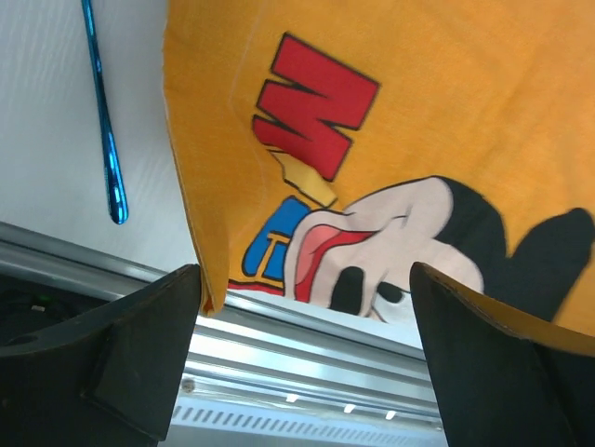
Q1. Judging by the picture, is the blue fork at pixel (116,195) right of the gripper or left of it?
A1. Left

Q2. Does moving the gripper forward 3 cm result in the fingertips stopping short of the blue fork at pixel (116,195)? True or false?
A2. True

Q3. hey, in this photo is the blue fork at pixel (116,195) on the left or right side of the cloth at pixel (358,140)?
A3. Left

